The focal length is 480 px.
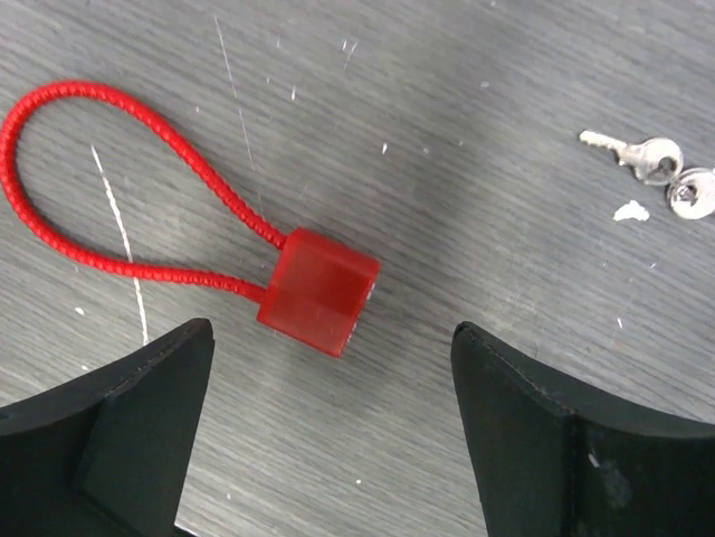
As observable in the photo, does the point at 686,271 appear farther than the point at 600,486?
Yes

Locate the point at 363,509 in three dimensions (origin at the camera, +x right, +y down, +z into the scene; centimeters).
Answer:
(0.2, 9.5, 18.8)

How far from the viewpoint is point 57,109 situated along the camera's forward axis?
16.3 centimetres

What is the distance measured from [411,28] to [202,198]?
0.289ft

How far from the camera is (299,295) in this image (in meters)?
0.152

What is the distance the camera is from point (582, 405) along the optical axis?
8.2 cm

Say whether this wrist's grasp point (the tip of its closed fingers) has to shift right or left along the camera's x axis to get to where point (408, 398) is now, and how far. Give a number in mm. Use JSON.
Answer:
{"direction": "right", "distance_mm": 28}

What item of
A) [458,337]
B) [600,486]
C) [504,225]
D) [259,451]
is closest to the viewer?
[600,486]

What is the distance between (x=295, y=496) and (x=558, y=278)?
12.9 cm

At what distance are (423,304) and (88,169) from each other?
0.127 metres

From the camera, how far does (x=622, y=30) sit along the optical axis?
0.149 m

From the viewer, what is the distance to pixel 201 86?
6.25 inches

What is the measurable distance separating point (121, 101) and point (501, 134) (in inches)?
4.92

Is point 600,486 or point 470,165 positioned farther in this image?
point 470,165

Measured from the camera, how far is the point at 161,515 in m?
0.106

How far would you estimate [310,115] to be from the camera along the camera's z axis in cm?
15.9

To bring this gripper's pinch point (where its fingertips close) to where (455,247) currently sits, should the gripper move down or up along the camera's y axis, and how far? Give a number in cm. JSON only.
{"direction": "up", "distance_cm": 2.7}

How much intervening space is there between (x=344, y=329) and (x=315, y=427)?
5.2 cm

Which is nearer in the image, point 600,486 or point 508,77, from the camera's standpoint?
point 600,486

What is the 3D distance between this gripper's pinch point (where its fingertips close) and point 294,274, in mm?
21

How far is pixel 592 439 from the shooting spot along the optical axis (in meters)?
0.069

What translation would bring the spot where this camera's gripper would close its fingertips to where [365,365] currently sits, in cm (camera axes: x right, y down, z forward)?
(1.2, 1.5, 2.7)

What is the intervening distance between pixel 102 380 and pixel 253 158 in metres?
0.093

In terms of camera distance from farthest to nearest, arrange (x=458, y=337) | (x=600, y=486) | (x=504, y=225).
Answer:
(x=504, y=225) > (x=458, y=337) > (x=600, y=486)

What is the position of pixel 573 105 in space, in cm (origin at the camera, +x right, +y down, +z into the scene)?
(6.8, -5.1, 15.4)

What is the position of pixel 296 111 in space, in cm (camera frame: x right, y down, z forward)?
(-2.0, -5.2, 15.9)

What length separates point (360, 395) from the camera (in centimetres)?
17.8
